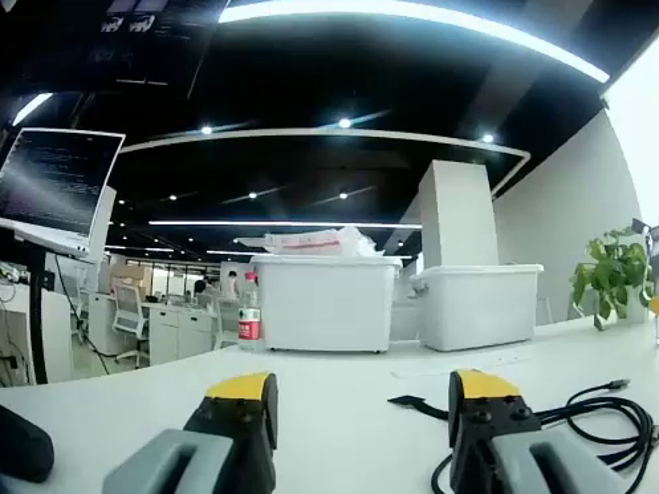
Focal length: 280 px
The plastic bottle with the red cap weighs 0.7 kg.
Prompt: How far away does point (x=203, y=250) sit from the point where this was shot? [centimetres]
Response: 558.2 centimetres

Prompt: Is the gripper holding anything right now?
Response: No, its jaws are open with nothing between them.

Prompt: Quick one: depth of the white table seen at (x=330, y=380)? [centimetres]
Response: 44.5 centimetres

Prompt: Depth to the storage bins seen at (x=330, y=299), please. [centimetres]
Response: 74.0 centimetres

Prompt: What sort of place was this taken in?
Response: An open-plan office

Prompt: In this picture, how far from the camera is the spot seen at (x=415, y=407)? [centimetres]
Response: 28.4 centimetres

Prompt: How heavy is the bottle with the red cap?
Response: 0.7 kg

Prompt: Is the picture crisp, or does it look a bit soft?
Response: It looks a bit soft and hazy, especially in the background.

